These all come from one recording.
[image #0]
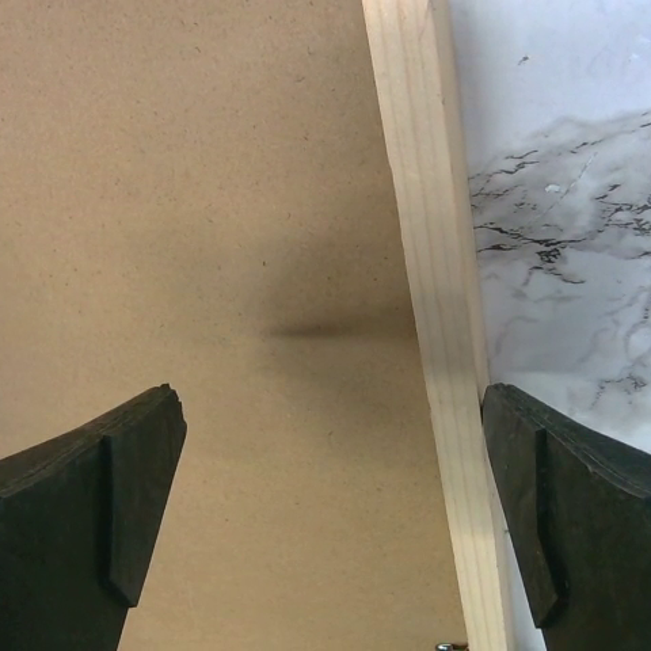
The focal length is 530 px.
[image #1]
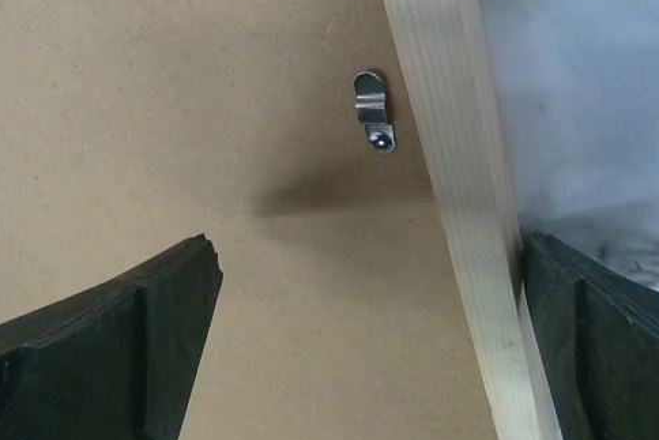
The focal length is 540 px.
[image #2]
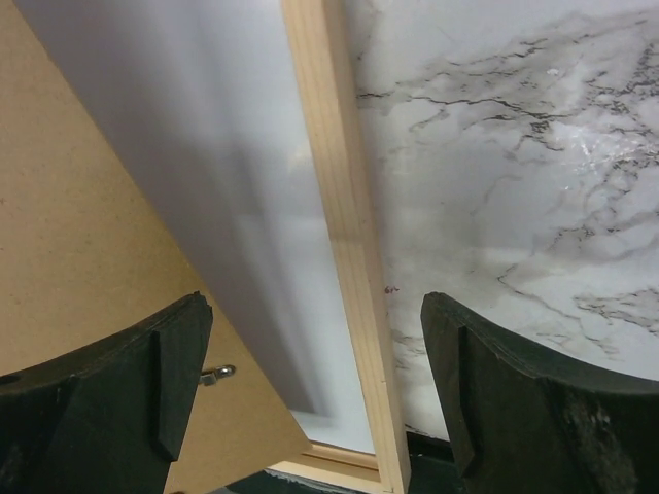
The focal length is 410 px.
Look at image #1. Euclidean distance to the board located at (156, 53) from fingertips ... 8.5 cm
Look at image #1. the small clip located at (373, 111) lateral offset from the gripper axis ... Right by 0.2 cm
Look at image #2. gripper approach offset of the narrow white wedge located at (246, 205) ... 6.7 cm
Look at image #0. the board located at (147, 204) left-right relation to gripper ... Left
